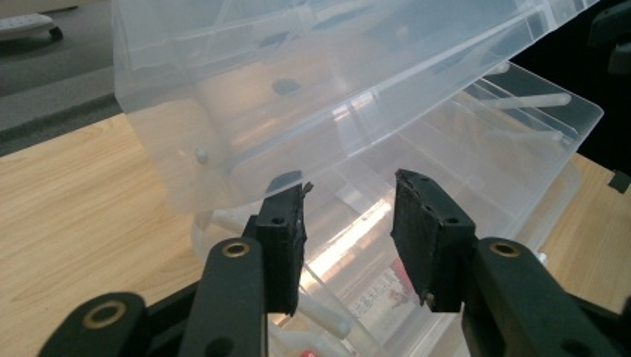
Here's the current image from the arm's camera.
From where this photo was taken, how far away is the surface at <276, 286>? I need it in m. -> approximately 0.079 meters
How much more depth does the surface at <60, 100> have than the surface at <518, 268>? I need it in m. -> approximately 1.199 meters
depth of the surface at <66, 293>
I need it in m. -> approximately 0.277 meters
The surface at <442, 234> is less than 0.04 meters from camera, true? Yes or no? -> no
